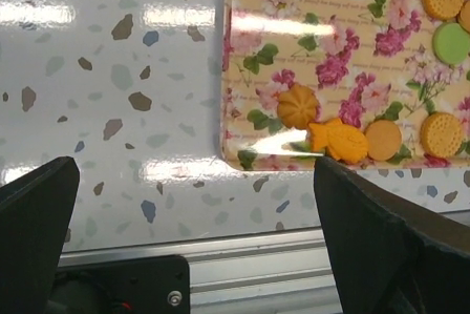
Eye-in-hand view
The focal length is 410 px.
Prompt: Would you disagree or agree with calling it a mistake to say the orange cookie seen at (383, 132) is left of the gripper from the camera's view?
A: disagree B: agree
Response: B: agree

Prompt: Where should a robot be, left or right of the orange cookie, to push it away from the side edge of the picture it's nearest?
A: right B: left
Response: A: right

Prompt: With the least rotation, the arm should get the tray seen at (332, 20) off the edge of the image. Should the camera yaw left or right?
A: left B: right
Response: A: left

